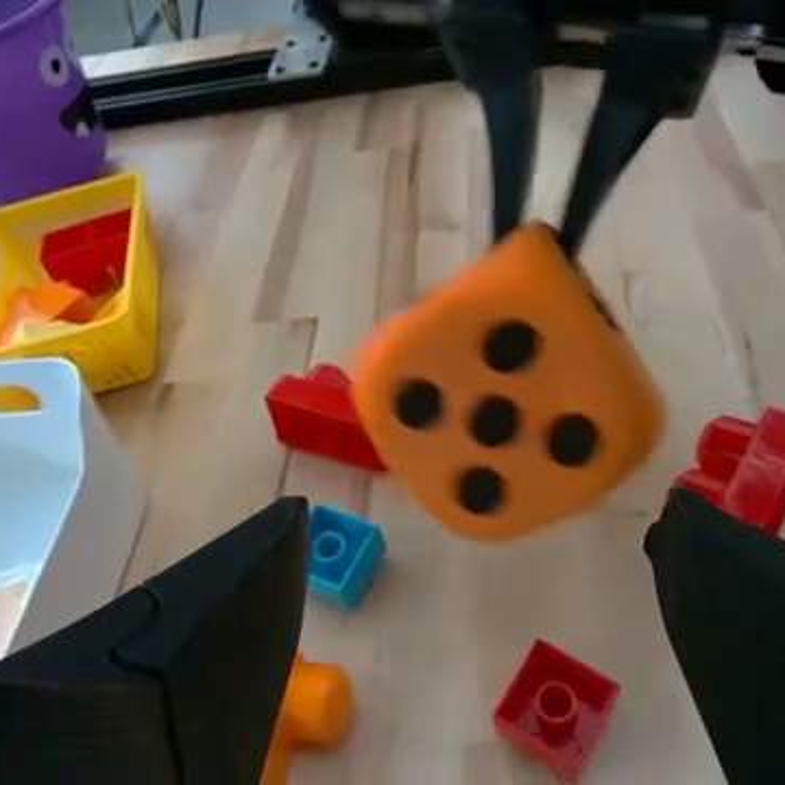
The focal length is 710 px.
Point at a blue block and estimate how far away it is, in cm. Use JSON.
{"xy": [347, 537], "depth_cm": 29.4}
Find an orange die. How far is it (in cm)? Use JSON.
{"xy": [506, 393], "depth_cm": 19.9}
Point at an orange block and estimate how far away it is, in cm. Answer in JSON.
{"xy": [317, 705], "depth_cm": 24.4}
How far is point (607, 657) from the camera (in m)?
0.26
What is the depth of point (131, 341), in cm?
37.9
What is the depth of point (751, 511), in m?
0.26
